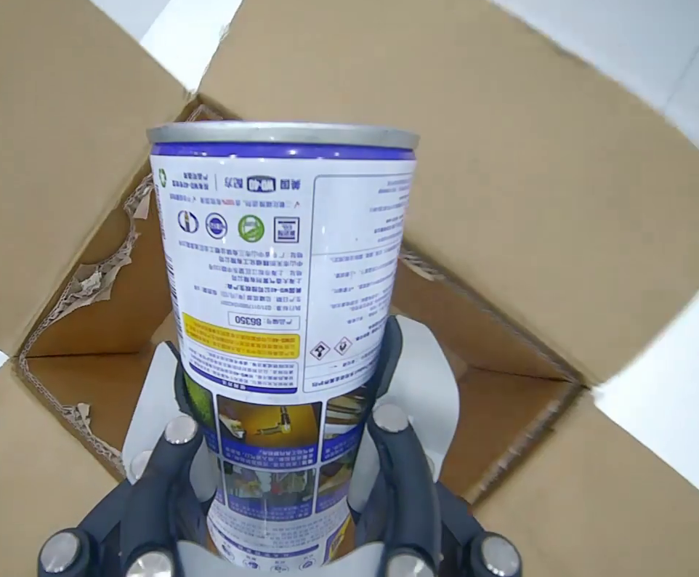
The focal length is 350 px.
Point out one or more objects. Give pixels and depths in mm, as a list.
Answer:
- blue-and-white spray can [283, 260]: 71 mm
- open brown cardboard box [493, 158]: 209 mm

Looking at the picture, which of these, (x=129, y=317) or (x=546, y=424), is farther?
(x=129, y=317)

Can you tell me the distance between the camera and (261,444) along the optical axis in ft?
0.285

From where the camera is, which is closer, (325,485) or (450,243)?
(325,485)

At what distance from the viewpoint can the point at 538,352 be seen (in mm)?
213

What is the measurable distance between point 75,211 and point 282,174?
239 mm

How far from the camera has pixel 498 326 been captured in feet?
0.717

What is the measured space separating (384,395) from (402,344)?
0.017m

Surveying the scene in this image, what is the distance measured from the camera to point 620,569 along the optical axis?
18.3 cm

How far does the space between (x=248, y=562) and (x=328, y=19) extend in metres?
0.278

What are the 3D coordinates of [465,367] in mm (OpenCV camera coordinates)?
(112, 79, 352)

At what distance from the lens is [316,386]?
0.084 m

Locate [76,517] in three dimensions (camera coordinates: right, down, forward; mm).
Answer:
(-176, 149, 191)

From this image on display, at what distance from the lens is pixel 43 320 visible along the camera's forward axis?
0.742 ft

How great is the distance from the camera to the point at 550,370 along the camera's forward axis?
22.0cm

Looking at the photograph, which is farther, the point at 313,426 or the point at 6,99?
the point at 6,99

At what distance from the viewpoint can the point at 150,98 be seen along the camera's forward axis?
0.739 ft

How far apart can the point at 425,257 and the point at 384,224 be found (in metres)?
0.139
